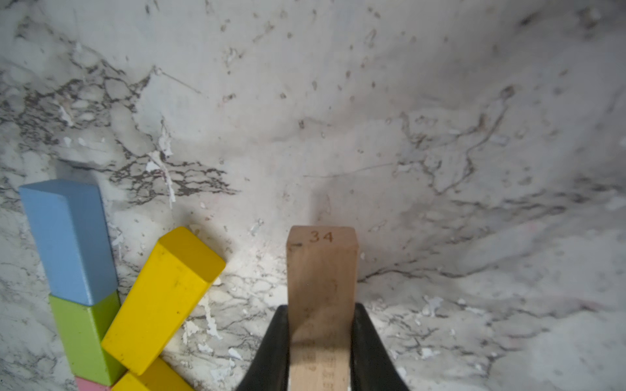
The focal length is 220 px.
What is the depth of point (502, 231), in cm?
8.3
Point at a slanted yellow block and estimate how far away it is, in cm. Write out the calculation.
Position in the image: (183, 266)
Endpoints: (135, 282), (184, 319)
Size in the image = sqrt((184 - 135)^2 + (319 - 282)^2) = 61 px
Physical size ≈ 2.9 cm
Depth = focal length * physical size / size in the image = 220 * 2.9 / 61 = 10.5 cm
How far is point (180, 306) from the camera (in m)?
0.105
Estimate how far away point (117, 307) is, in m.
0.134
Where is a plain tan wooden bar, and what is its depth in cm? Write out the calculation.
Position in the image: (322, 249)
Endpoints: (288, 308), (354, 308)
Size in the image = 354 - 288 = 66 px
Physical size ≈ 2.3 cm
Depth = focal length * physical size / size in the image = 220 * 2.3 / 66 = 7.7 cm
